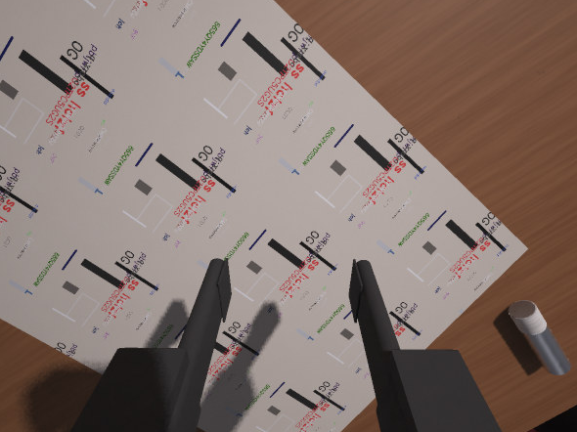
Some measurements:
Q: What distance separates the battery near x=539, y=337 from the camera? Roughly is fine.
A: 0.17 metres
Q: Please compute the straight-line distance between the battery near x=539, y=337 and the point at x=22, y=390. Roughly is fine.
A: 0.30 metres
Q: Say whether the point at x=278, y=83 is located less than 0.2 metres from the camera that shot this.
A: Yes
